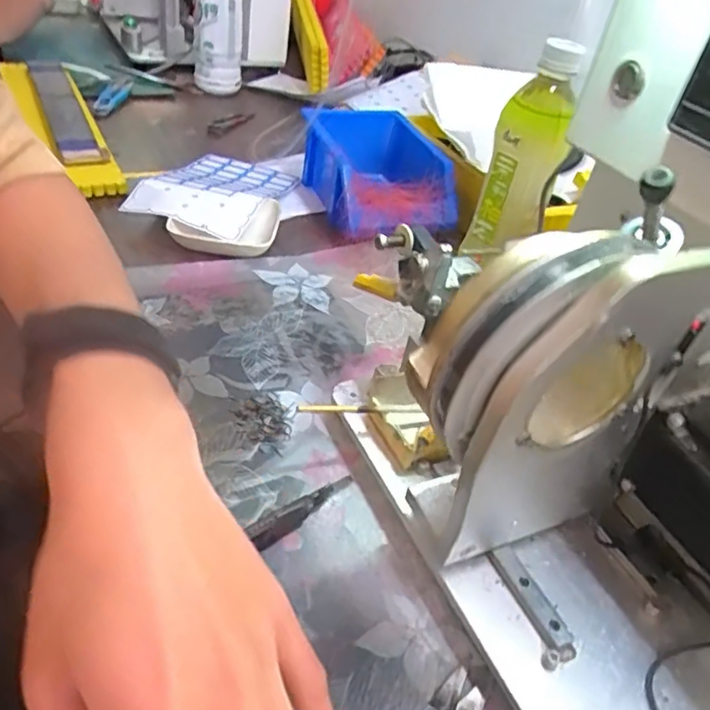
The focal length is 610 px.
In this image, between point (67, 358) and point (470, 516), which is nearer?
point (67, 358)

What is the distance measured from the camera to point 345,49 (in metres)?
1.126

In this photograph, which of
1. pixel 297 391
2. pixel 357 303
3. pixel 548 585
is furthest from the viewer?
pixel 357 303

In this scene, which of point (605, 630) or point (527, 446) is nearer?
point (527, 446)

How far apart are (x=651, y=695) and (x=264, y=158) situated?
65.8 cm

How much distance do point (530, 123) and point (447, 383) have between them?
35.2 centimetres

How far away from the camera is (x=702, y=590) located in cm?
33.8

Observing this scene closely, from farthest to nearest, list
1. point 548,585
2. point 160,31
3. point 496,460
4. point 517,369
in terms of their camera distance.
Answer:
point 160,31 → point 548,585 → point 496,460 → point 517,369

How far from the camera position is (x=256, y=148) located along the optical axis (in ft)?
2.500

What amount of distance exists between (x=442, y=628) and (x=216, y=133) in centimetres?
67.1

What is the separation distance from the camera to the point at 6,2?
2.823 feet

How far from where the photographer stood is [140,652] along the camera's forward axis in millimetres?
182

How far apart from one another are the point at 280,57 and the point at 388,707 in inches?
38.94

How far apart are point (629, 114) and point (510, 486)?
0.217 m

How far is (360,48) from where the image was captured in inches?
42.28

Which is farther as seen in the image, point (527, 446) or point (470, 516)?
point (470, 516)

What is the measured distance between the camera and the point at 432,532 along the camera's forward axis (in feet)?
1.079

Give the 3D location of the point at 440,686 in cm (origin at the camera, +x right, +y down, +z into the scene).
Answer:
(4.3, 16.6, 30.4)

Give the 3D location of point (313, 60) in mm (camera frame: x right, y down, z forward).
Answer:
(-62, -439, 907)

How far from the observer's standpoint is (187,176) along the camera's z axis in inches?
25.57

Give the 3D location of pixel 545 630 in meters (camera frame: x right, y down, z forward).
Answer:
(0.097, 0.140, 0.309)

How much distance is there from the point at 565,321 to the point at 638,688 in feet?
0.651

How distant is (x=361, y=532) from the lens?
368 millimetres
